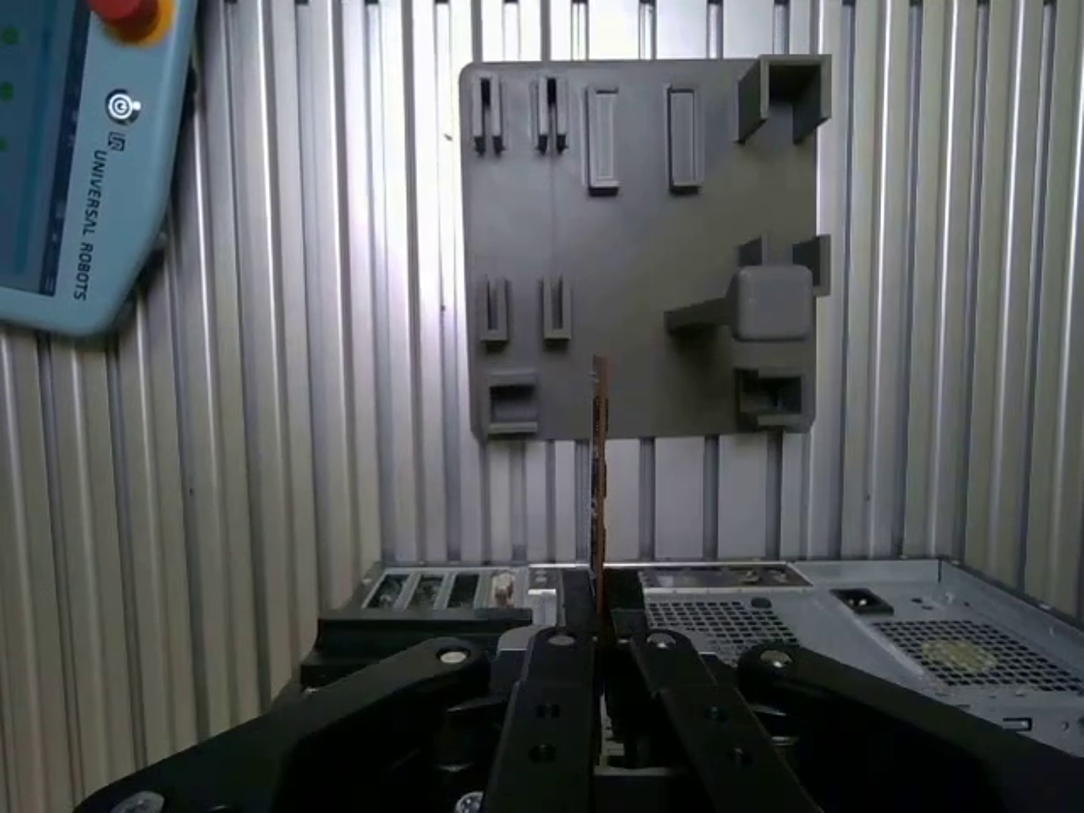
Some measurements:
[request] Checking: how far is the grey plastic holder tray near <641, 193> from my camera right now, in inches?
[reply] 15.2
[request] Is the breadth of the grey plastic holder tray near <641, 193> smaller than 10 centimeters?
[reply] no
